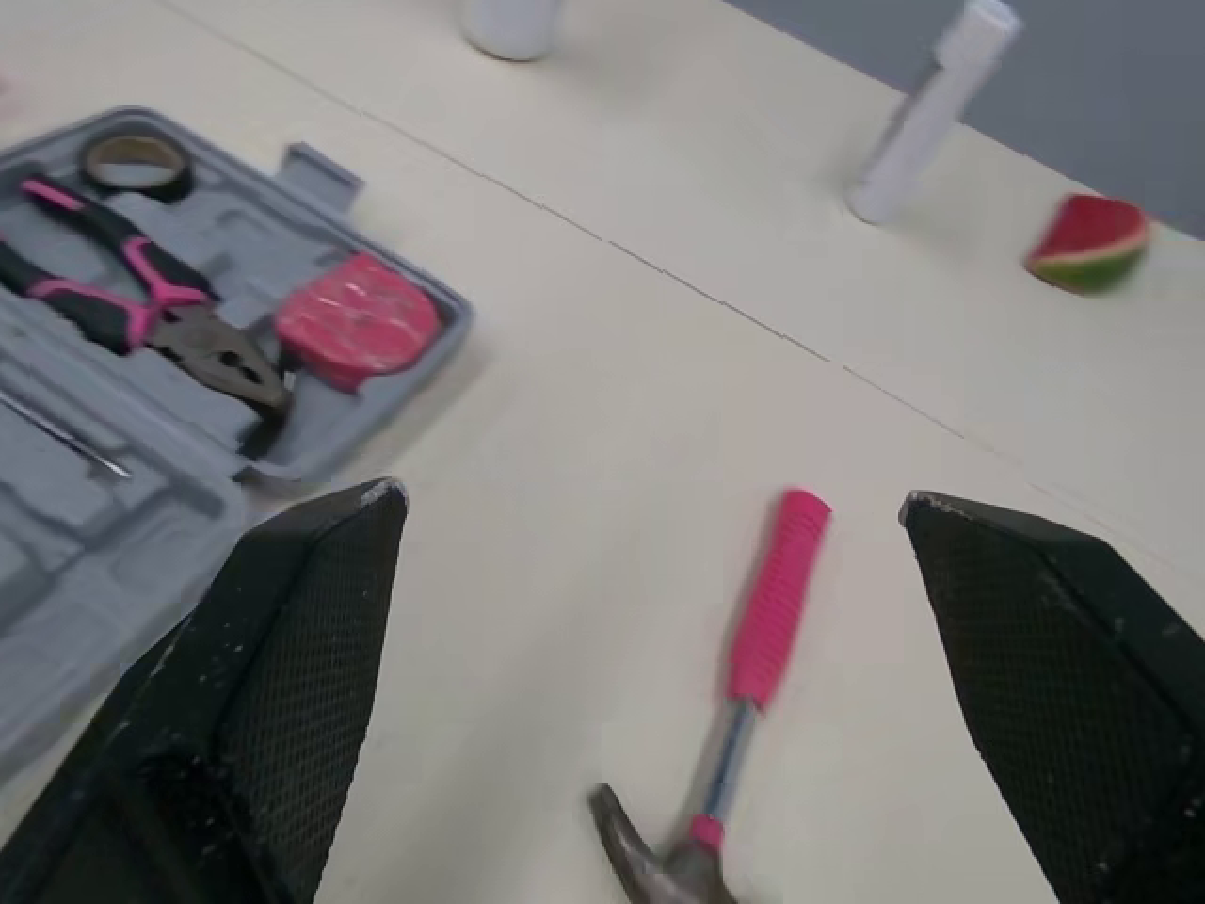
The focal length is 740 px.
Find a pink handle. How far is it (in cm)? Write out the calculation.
Location: (763, 641)
Endpoints: (754, 590), (801, 606)
Span in pixels = √((801 − 754)² + (606 − 590)²) = 50 px
Real span ≈ 2.0 cm
Distance = focal length × real span ÷ span in pixels = 740 × 2.0 ÷ 50 = 29.6 cm
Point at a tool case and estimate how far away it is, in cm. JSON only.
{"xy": [106, 556], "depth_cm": 23.0}
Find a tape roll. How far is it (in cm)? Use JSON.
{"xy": [144, 161], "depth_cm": 33.0}
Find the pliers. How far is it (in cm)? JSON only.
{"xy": [177, 324], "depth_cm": 27.8}
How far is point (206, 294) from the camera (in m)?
0.289
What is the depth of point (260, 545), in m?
0.072
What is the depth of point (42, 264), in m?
0.283
